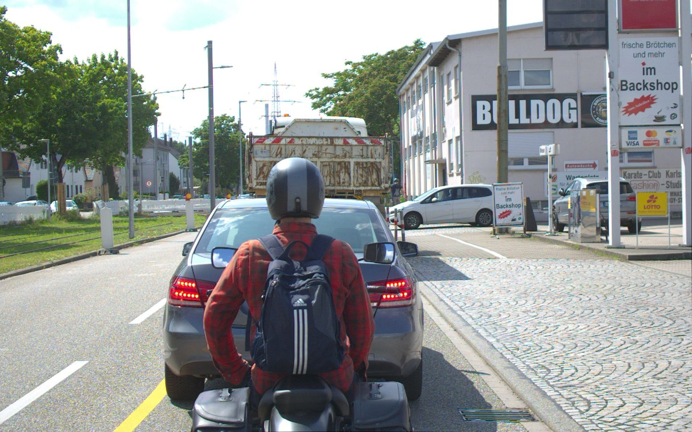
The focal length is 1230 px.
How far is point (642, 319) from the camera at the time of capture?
13.6 meters

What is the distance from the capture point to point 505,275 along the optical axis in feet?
68.9

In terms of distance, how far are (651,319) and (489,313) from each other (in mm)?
2086

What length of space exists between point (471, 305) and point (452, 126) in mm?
43760

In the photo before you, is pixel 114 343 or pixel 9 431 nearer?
pixel 9 431

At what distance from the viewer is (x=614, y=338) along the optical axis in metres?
12.0

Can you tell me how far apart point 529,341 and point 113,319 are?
5259mm

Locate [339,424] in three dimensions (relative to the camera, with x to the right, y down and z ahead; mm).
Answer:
(-16, 798, 4657)

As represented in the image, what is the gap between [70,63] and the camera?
5865cm

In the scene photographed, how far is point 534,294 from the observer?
17.1 meters

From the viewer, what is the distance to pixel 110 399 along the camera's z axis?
30.0 ft

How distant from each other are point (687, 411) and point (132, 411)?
3807 mm

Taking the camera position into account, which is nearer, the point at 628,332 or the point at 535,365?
the point at 535,365

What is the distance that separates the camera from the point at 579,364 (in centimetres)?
1052

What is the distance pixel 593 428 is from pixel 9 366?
5525mm

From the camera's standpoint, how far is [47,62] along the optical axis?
5839cm

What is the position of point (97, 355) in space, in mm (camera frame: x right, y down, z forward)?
(-2283, 1329, 11476)

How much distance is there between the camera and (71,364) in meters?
11.0

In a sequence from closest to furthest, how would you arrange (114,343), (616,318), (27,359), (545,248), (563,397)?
(563,397) < (27,359) < (114,343) < (616,318) < (545,248)

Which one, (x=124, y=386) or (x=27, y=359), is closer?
(x=124, y=386)

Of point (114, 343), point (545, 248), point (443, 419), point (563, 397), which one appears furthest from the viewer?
point (545, 248)

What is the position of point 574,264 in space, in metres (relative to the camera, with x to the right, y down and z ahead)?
(4.23, 0.95, 22.62)

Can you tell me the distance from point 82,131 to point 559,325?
62.4 metres
